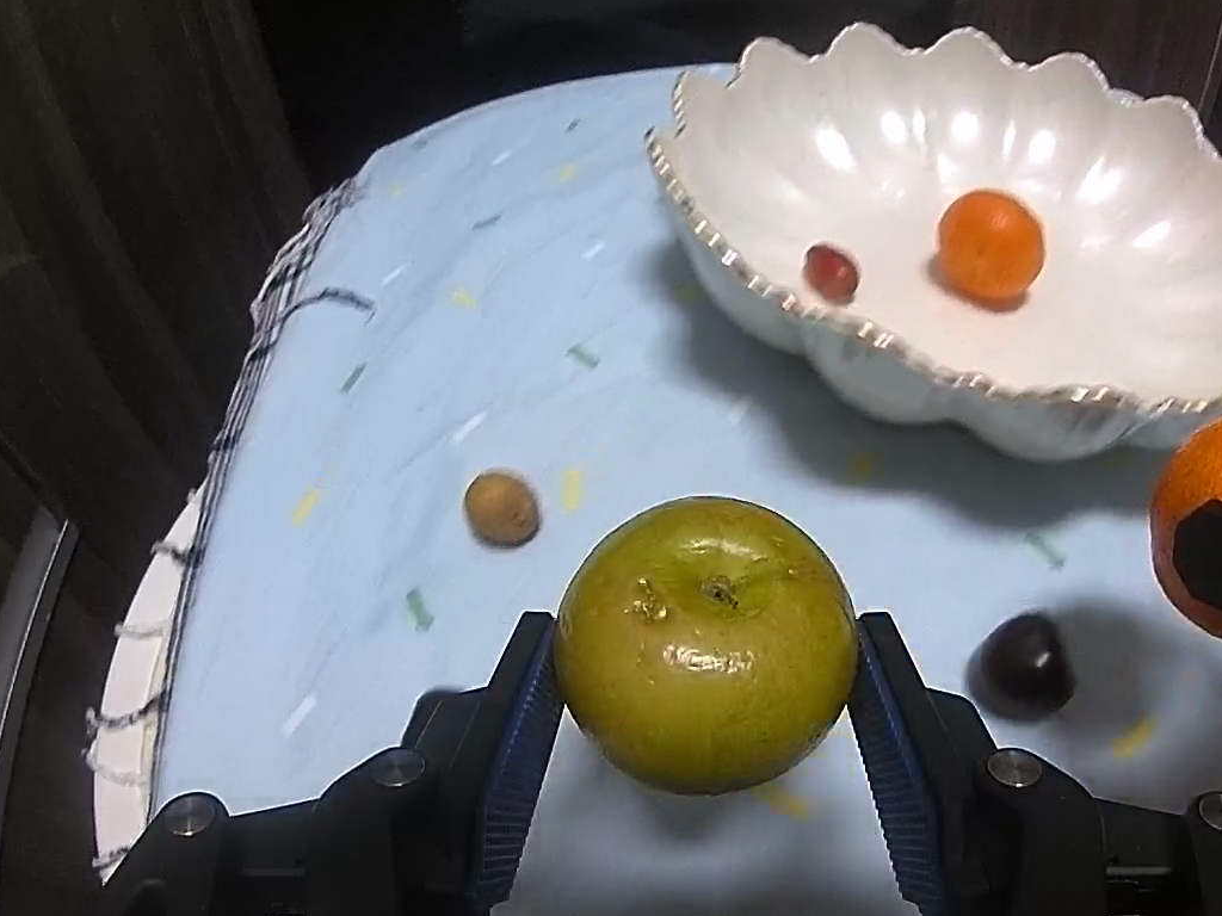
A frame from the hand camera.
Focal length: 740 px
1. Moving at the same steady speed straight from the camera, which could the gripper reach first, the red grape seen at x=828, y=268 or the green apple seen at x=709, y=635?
The green apple
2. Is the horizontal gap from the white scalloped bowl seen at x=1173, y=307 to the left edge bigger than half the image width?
Yes
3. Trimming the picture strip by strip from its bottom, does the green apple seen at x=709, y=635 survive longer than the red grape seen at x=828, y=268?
No
